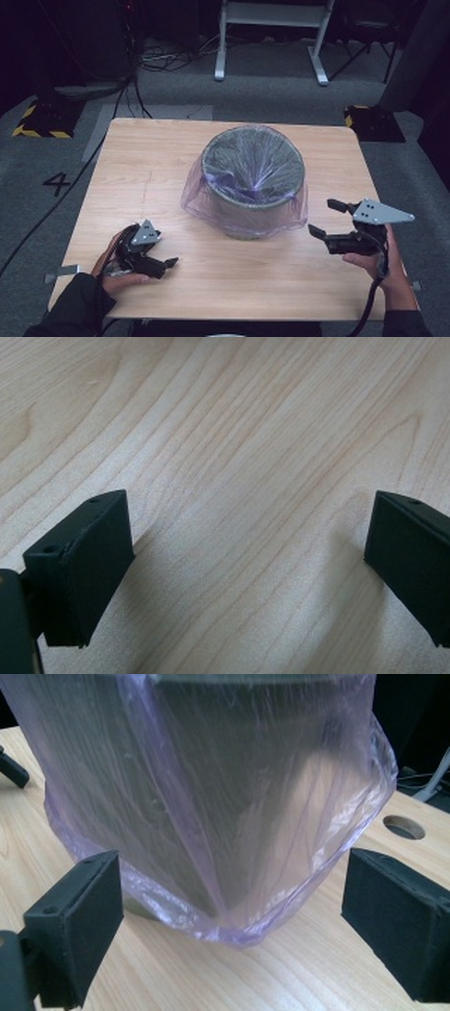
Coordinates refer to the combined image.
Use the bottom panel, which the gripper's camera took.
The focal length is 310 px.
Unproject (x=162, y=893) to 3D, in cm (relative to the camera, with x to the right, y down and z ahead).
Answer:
(-4.0, 3.3, 19.2)

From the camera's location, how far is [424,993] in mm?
69

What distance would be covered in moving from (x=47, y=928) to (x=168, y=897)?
0.434ft

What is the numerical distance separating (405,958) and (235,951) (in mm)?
179

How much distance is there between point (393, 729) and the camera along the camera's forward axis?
5.388 feet

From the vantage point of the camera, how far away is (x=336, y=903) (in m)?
0.29

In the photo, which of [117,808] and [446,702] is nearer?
[117,808]

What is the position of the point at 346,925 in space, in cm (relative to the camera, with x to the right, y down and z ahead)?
(10.5, 7.3, 27.1)

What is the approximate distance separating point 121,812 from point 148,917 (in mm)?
114

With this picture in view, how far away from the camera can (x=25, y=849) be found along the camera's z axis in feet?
0.96

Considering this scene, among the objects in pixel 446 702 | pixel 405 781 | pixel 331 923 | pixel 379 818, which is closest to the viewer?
pixel 331 923

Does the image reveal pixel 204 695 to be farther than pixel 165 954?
No

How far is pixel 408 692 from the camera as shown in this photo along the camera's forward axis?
1.51 metres

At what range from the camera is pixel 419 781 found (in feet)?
6.09

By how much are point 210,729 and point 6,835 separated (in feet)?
0.94

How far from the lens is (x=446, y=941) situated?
65 millimetres

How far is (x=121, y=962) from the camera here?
0.723ft

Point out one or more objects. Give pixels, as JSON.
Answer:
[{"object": "bin", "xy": [207, 795]}]
